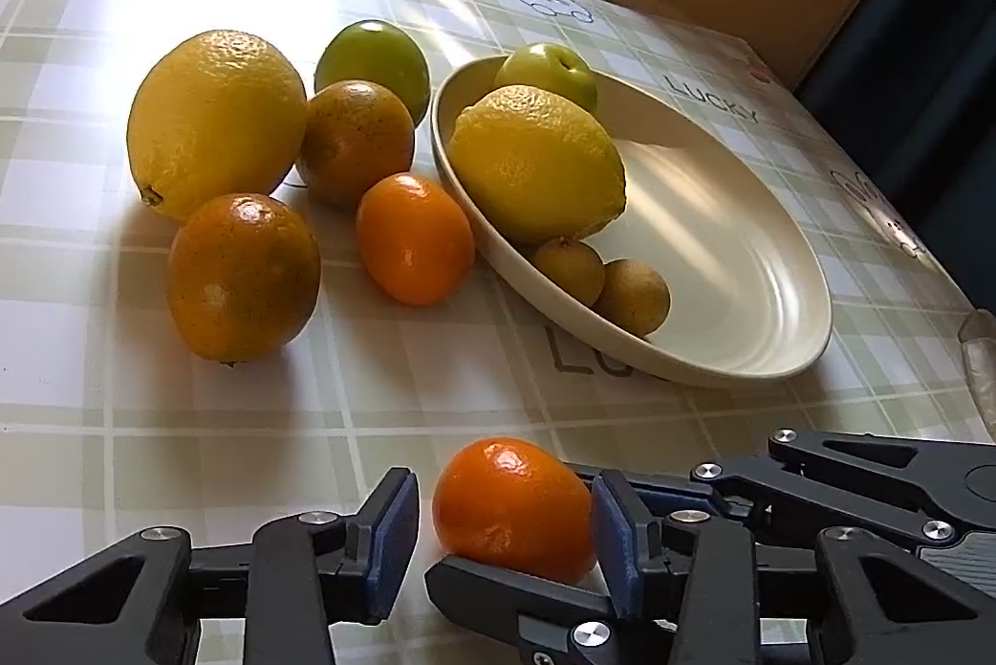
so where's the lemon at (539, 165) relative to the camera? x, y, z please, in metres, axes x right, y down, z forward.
[0.013, -0.049, 0.229]
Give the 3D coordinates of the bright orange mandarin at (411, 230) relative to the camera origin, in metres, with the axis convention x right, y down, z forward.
[-0.026, -0.025, 0.208]
